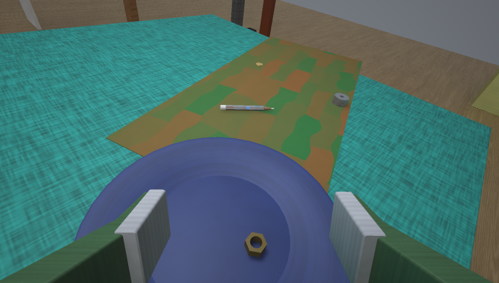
For a straight-on approach to the gear, what lateral and vertical repositioning does the gripper need first? Roughly 18.4 cm right and 0.3 cm up.
Can you confirm the point at (294, 140) lies to the right of the end effector? Yes.
State the distance between the gripper fingertips and the nut. The nut is 14.6 cm away.
For alignment with the pencil, would you move the gripper left or right? That's left.
Tell me the along-axis distance from the gripper's tips to the plate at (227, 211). Approx. 13.4 cm.
Compute the distance between the fingertips and the point at (87, 184). I'd put it at 25.3 cm.
